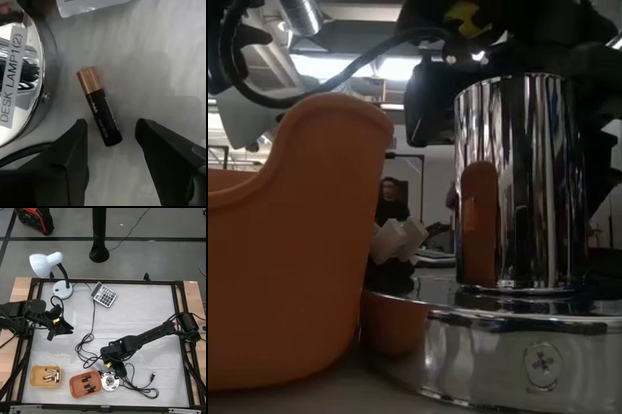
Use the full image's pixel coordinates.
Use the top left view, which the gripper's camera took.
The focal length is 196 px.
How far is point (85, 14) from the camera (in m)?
0.108
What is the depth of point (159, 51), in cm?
10.2
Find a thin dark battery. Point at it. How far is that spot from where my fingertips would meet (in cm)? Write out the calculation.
Where the fingertips would meet: pixel (117, 131), depth ≈ 10.9 cm
Thin dark battery: pixel (100, 115), depth ≈ 10.5 cm
Forward = object depth − fingertip depth = 10.5 − 10.9 = -0.4 cm
Right of the fingertips ≈ -0.9 cm
Down from the fingertips ≈ -0.9 cm
Distance = √(forward² + right² + down²) = √((-0.4)² + (-0.9)² + (-0.9)²) = 1.3 cm
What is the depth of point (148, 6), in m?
0.101
